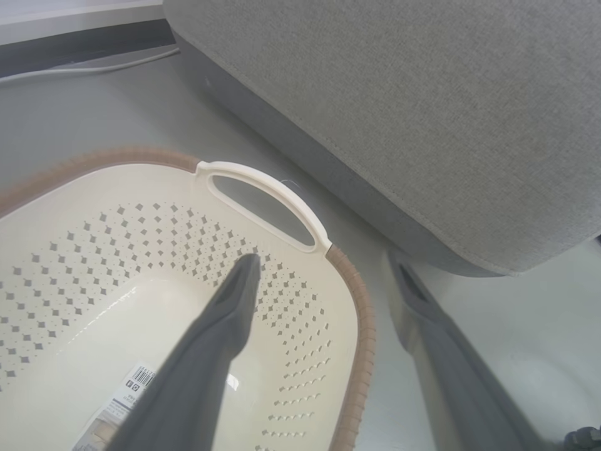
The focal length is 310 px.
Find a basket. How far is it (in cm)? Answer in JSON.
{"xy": [77, 270], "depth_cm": 23.0}
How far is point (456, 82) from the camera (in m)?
0.240
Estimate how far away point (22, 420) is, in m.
0.205
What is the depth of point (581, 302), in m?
0.550
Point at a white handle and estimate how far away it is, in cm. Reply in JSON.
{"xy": [235, 171], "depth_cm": 20.8}
